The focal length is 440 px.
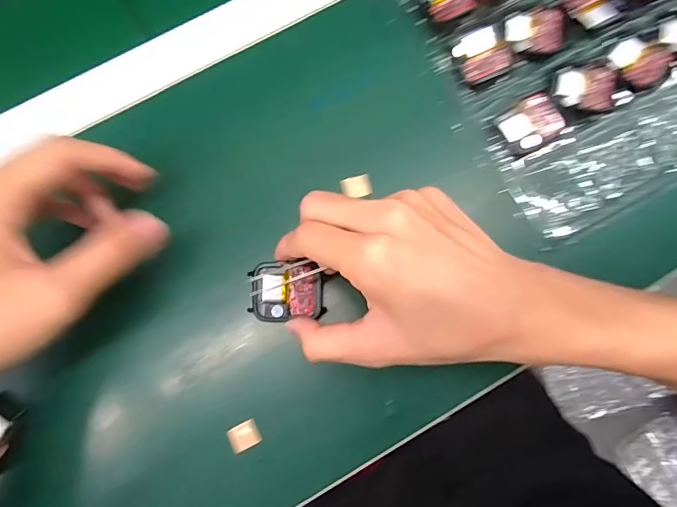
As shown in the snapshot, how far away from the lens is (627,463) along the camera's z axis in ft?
3.042

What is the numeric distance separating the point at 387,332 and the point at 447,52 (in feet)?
0.702

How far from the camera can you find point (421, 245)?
8.47 inches

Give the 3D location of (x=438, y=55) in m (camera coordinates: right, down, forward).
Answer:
(0.074, -0.145, 0.323)

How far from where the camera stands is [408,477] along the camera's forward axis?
0.467m

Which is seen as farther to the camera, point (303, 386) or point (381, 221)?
point (303, 386)

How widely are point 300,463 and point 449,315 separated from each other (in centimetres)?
15.6

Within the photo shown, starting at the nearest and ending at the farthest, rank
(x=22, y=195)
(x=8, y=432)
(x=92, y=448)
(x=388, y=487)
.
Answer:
(x=22, y=195)
(x=8, y=432)
(x=92, y=448)
(x=388, y=487)

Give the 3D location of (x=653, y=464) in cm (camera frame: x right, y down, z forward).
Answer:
(64.6, 43.2, 90.1)

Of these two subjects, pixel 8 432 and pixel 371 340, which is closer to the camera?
pixel 371 340

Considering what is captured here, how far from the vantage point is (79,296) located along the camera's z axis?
22.3 centimetres

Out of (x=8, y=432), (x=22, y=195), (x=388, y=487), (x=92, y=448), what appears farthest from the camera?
(x=388, y=487)

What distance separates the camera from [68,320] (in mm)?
221

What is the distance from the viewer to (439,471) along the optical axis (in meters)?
0.468

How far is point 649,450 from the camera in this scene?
2.967ft

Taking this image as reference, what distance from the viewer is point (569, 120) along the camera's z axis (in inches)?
12.29

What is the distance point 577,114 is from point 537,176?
0.055 metres

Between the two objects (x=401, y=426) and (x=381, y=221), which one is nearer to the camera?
(x=381, y=221)

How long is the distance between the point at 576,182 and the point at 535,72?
88 millimetres

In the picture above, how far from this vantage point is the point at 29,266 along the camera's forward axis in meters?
0.219

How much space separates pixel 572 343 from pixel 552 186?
0.428ft

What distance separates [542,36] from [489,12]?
4.2 cm

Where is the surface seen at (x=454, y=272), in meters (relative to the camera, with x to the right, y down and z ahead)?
(0.058, 0.009, 0.221)
